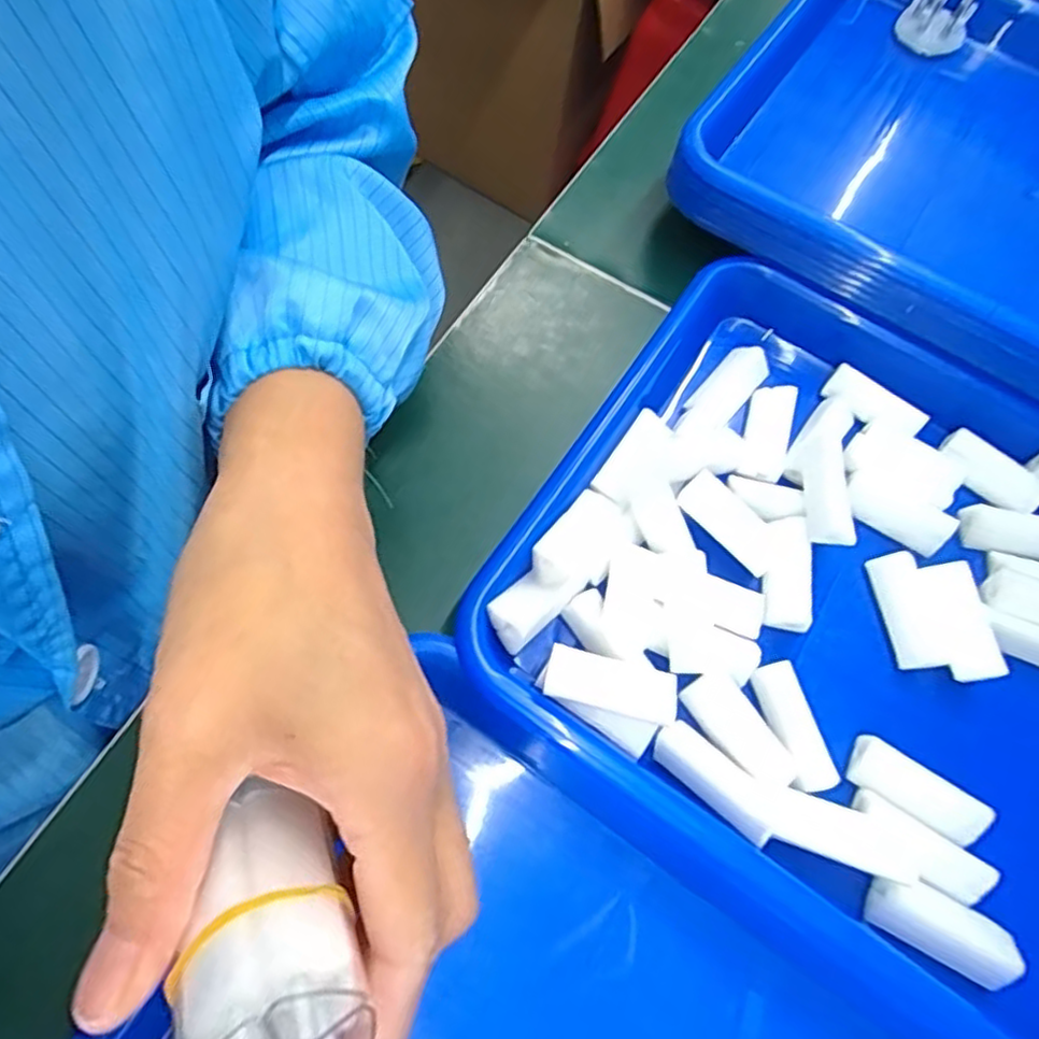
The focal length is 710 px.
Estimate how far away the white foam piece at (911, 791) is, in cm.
26.2
